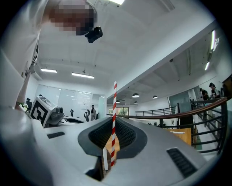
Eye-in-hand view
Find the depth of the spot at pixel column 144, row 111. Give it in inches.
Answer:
272.6
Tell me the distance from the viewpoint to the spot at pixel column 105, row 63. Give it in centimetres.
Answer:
305.5
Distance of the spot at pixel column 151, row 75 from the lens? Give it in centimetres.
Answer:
387.0
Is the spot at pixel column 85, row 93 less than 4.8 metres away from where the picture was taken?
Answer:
Yep.
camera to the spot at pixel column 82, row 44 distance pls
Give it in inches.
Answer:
71.9
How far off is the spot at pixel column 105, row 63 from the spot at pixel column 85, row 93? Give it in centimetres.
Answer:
239.8
